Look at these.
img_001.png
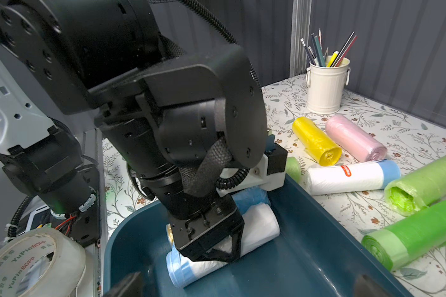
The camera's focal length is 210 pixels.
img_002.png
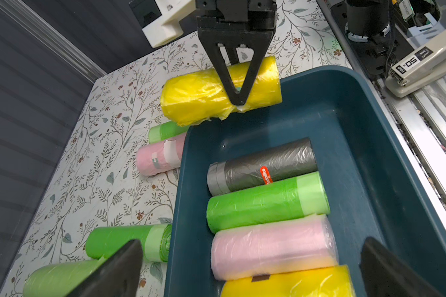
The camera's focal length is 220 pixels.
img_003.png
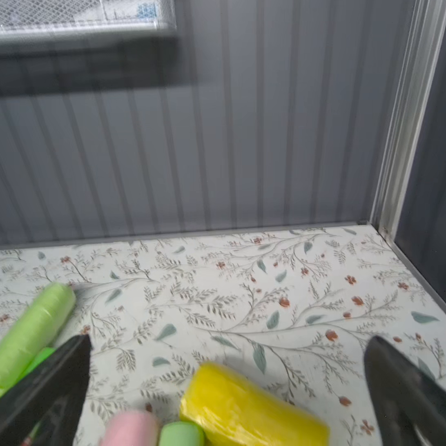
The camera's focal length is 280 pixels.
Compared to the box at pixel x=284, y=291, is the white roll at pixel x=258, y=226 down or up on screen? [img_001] Up
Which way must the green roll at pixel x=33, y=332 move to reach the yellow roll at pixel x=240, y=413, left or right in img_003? Right
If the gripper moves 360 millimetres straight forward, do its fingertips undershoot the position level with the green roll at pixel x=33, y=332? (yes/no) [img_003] No
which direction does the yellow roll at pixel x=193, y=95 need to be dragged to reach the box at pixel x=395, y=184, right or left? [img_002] Right
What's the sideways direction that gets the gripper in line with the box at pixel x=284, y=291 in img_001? Right
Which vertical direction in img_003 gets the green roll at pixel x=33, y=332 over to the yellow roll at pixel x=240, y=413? Down
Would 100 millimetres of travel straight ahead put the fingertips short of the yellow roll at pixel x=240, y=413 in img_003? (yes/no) No
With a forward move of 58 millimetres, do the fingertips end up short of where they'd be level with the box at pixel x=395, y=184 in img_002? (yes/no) Yes
